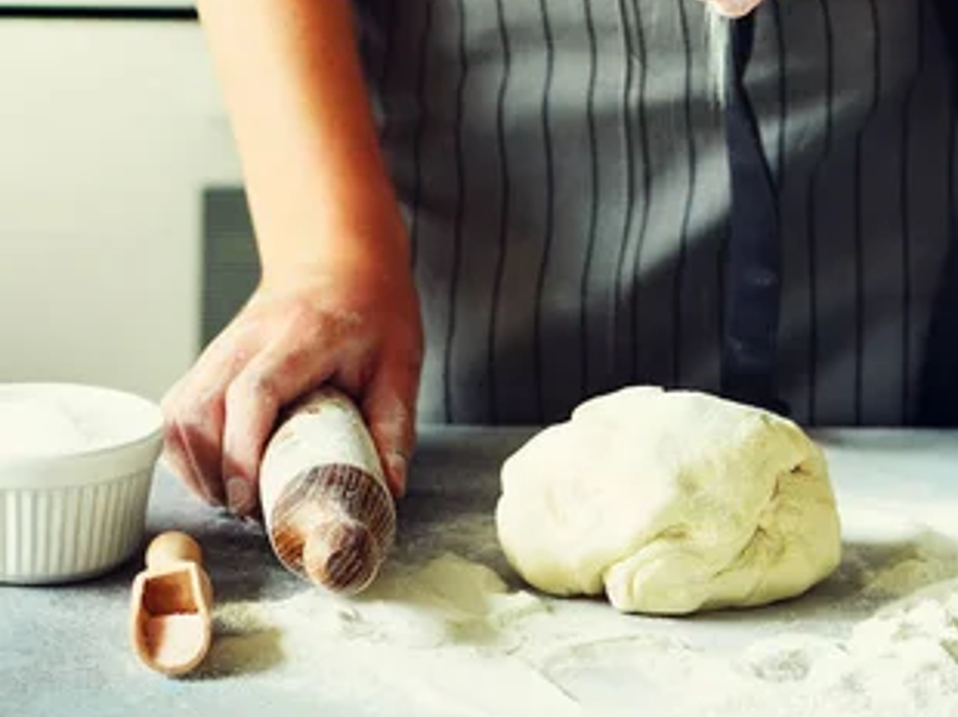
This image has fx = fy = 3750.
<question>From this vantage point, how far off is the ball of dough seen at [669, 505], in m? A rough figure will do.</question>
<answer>1.4m</answer>
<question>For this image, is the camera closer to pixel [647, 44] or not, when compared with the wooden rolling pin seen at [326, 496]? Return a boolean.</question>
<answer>false</answer>
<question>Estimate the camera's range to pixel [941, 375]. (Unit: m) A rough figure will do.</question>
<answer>1.7m</answer>
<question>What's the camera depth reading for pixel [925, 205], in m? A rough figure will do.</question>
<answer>1.7m</answer>
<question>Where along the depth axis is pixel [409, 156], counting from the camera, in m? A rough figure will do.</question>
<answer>1.7m</answer>
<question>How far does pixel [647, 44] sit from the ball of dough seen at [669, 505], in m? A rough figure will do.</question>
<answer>0.3m</answer>
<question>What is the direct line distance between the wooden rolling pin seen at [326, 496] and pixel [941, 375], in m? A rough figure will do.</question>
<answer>0.4m</answer>
